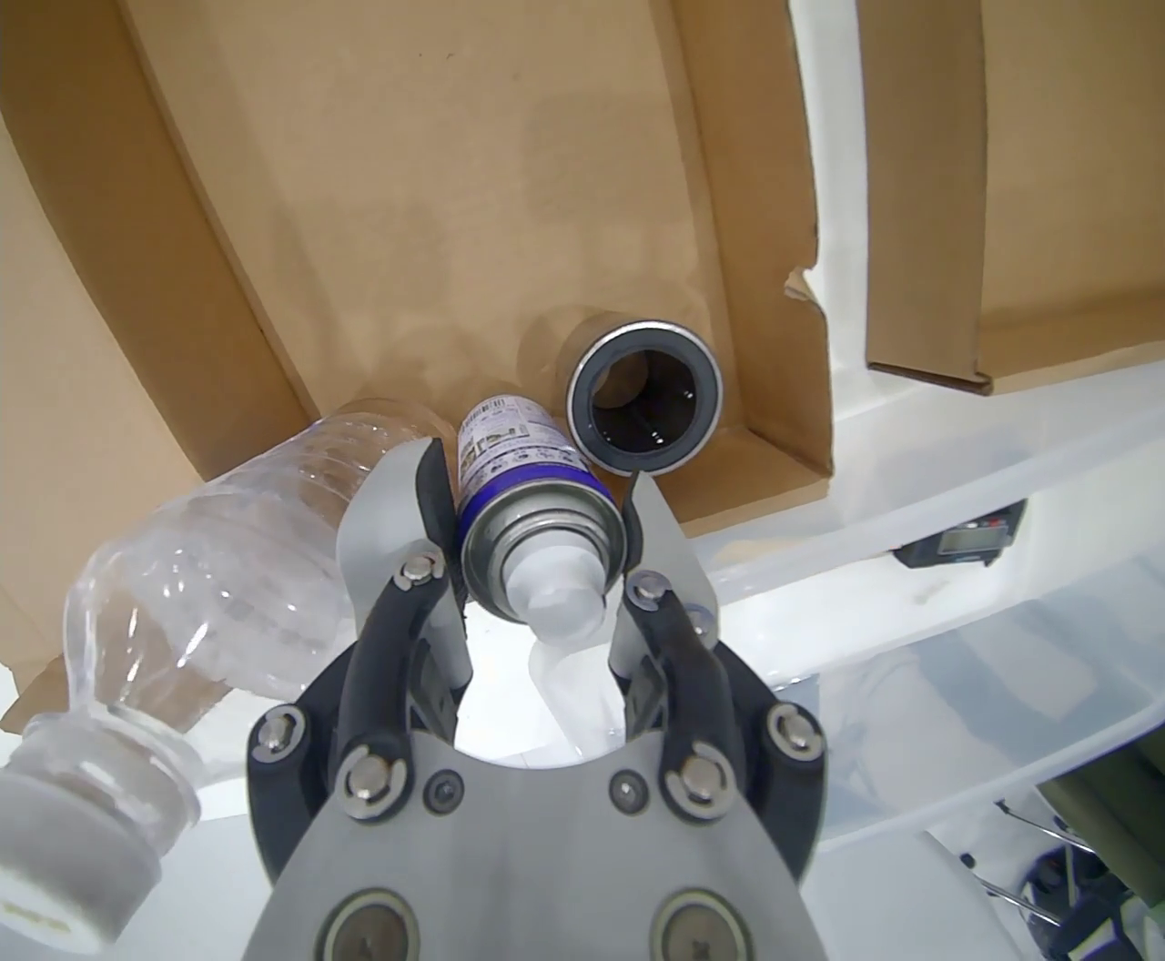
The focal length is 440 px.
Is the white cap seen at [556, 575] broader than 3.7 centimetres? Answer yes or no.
No
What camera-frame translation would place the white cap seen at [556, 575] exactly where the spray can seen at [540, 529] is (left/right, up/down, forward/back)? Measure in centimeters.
Left by 0.4 centimetres, up by 1.0 centimetres, forward by 0.7 centimetres
